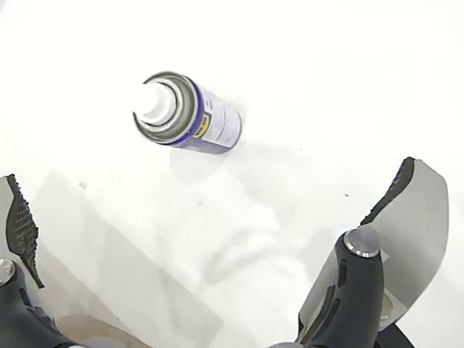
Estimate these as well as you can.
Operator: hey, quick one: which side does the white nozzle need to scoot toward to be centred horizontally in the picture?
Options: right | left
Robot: right
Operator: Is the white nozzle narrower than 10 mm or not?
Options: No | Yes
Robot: No
